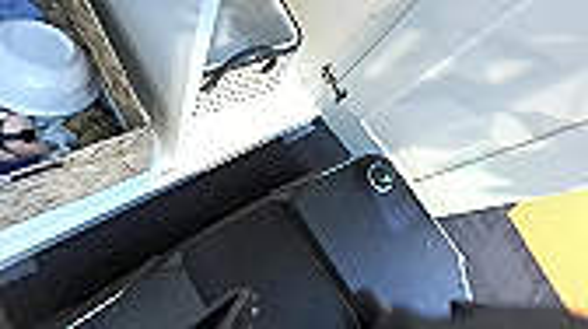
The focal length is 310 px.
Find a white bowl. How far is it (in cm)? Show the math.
Pixel: (43, 64)
Edges: (49, 26), (49, 117)
Size in pixels = 117 − 26 = 91 px
Physical size ≈ 15.3 cm
Distance = focal length × physical size / size in pixels = 310 × 15.3 / 91 = 52.1 cm
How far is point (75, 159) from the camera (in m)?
0.412
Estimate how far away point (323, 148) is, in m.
0.927
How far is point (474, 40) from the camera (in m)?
0.491
